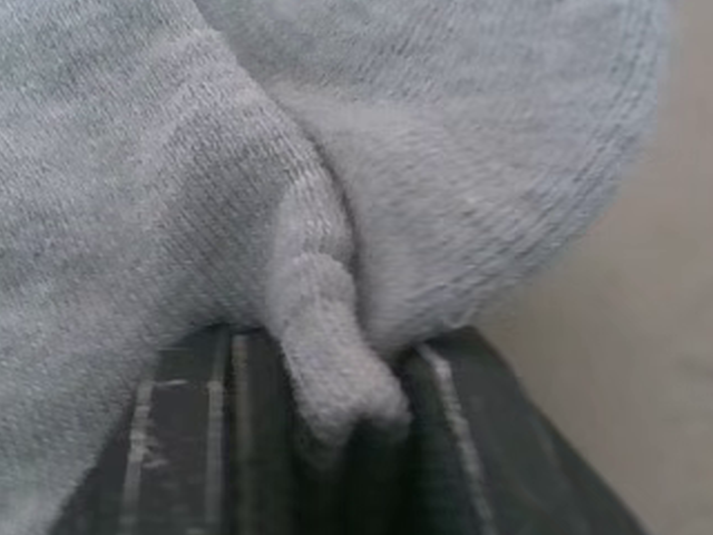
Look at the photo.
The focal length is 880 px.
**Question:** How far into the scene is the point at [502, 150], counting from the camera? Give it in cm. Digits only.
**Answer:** 9

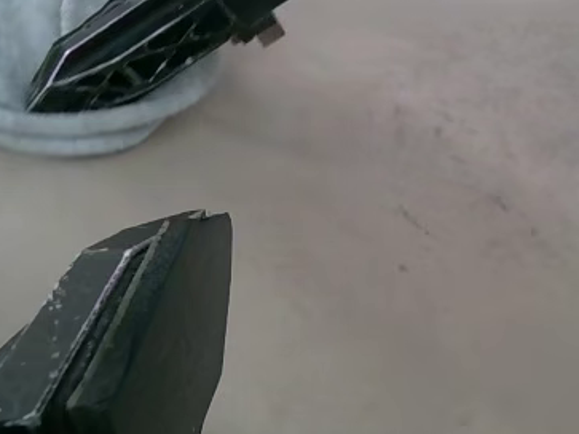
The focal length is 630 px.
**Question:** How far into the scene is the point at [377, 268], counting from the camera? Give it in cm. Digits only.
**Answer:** 20

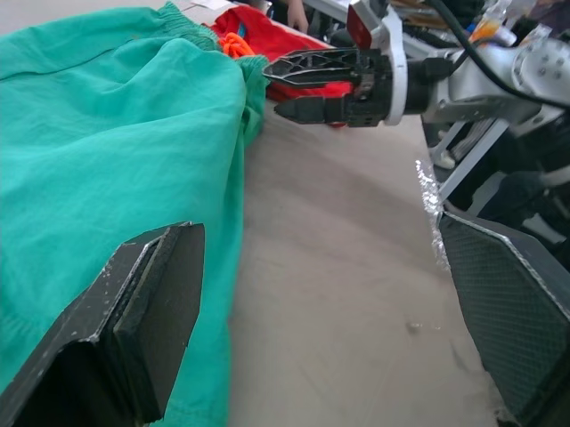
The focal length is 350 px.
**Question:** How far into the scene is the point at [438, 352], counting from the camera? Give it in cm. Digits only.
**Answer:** 21

